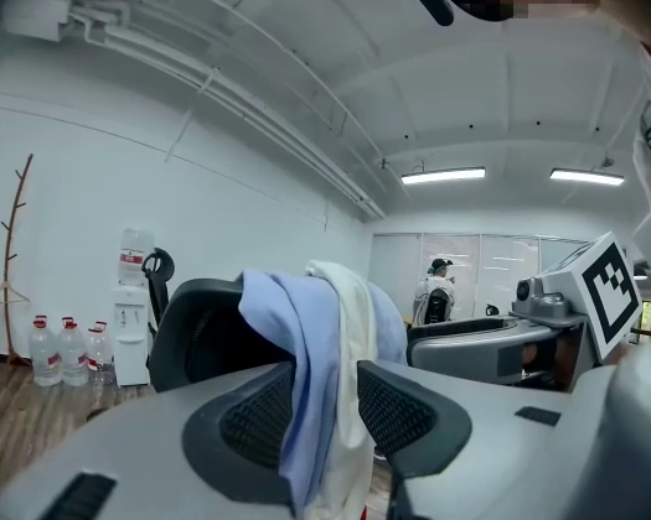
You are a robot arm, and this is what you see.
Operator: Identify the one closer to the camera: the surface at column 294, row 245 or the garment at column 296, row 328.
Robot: the garment at column 296, row 328
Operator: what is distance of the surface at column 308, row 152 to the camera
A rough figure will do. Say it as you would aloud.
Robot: two hundred seventeen centimetres
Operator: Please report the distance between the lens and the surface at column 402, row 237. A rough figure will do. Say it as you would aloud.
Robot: three hundred sixty centimetres
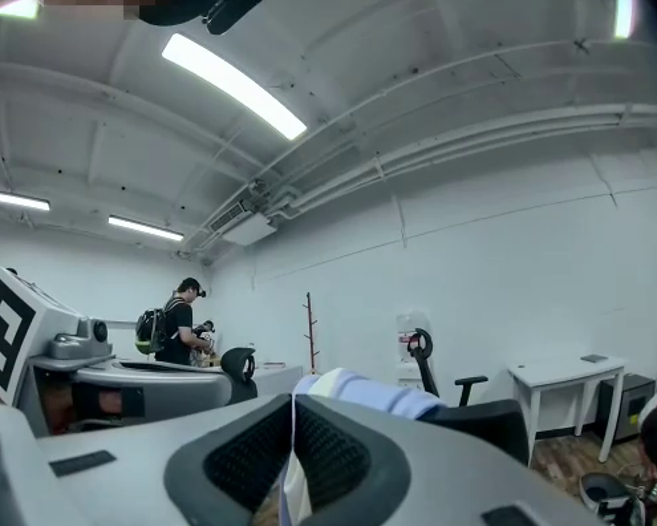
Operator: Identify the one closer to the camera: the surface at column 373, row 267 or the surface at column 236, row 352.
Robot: the surface at column 236, row 352
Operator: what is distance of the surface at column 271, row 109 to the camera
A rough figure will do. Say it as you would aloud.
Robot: one hundred thirty-one centimetres
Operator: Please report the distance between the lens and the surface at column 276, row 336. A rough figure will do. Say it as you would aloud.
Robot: two hundred seventy-five centimetres
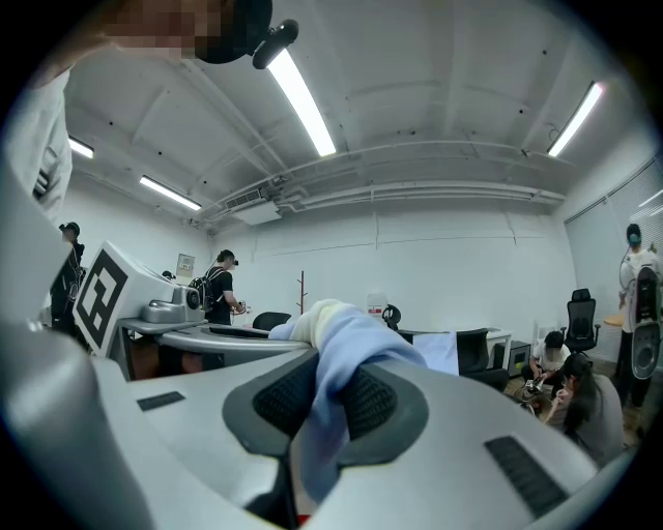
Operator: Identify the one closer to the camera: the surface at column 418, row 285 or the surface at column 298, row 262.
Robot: the surface at column 418, row 285
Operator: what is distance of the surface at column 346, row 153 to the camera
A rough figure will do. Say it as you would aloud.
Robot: one hundred fifty-eight centimetres
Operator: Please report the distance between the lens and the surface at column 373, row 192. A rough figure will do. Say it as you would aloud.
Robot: one hundred ninety-seven centimetres
